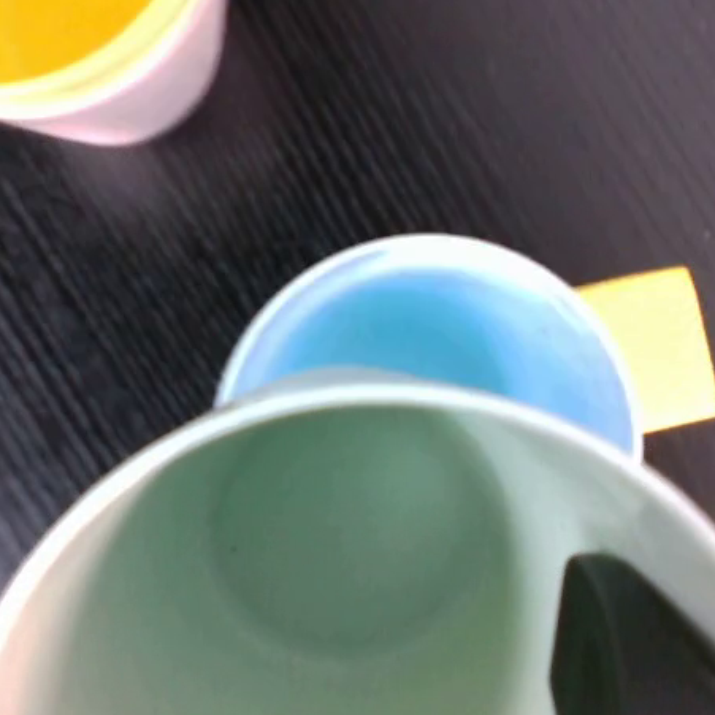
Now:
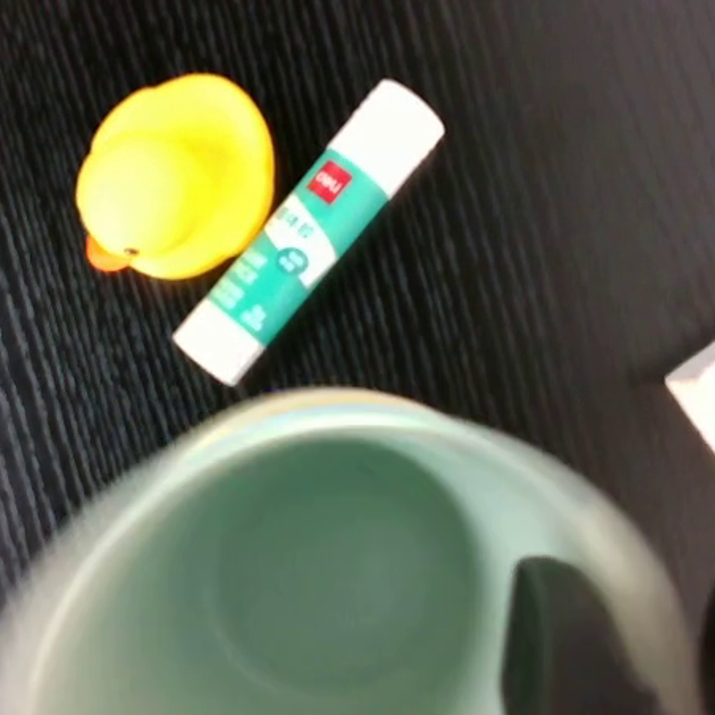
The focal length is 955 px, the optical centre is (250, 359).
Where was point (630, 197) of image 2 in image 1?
out of view
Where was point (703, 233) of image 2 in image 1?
out of view
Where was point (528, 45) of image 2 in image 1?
out of view
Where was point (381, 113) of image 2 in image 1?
out of view
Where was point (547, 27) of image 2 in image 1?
out of view
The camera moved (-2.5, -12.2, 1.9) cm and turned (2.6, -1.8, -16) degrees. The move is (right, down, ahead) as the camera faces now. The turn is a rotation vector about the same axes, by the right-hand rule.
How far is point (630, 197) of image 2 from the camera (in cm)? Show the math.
Match in image 1: out of view, so can't triangulate
Depth by eye ≈ 27.8 cm
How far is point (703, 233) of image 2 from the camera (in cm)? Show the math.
Match in image 1: out of view, so can't triangulate
Depth by eye ≈ 27.6 cm
